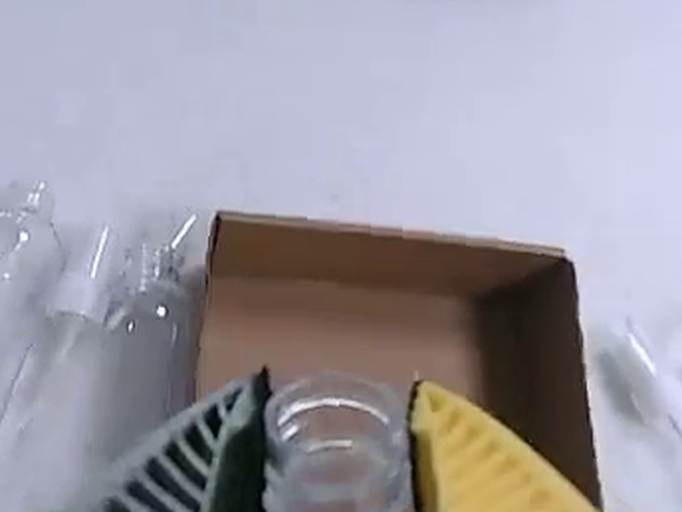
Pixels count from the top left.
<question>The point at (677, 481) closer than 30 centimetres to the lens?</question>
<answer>Nope.</answer>
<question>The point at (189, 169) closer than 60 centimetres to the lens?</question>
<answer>Yep.</answer>
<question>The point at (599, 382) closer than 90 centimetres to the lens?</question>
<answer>Yep.</answer>
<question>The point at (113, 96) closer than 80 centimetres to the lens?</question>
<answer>Yep.</answer>
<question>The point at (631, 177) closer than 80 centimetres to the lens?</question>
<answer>Yep.</answer>
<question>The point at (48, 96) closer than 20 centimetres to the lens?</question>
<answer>Nope.</answer>
